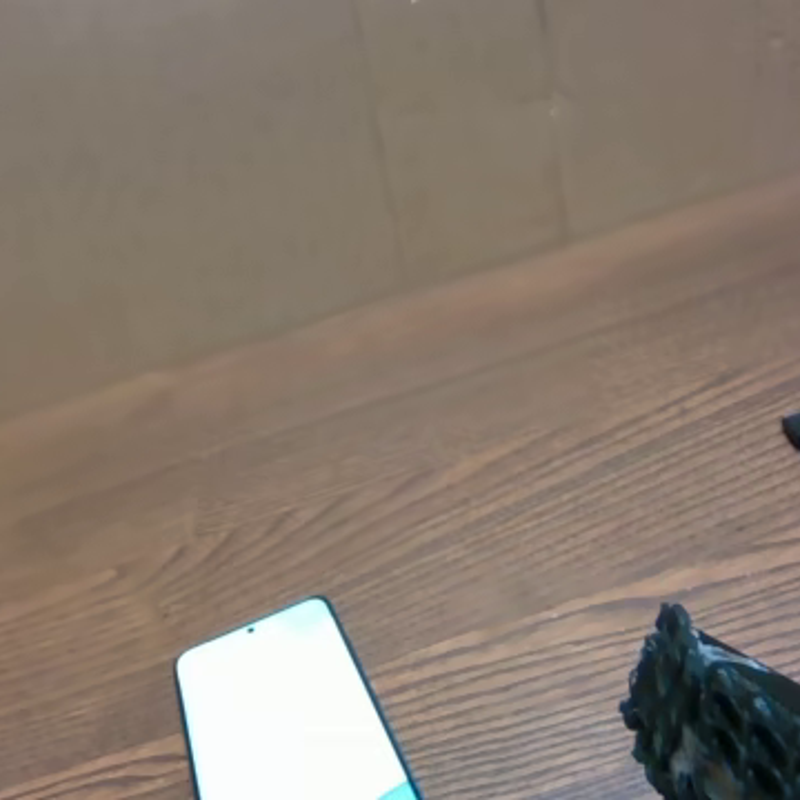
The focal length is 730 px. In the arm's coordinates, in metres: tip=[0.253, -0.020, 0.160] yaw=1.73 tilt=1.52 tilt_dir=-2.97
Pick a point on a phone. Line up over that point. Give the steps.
Phone: pixel (287, 730)
Going straight down, the gripper lands: below the image
Gap right in the image: about -0.047 m
Gap up in the image: about 0.116 m
Image right, in the arm's axes = (cos(yaw), sin(yaw)) = (cos(1.73), sin(1.73)) = (-0.159, 0.987)
Image up, in the arm's axes = (-sin(yaw), cos(yaw)) = (-0.987, -0.159)
Move = gap right * image right + gap up * image up = -0.047 * (-0.159, 0.987) + 0.116 * (-0.987, -0.159) = (-0.107, -0.065) m
Target = tip + move = (0.253, -0.020) + (-0.107, -0.065) = (0.146, -0.085) m
Distance to move = sqrt((-0.107)^2 + (-0.065)^2) = 0.125 m
Lined up to begin with (within 0.02 m)? 0.125 >= 0.02, so no
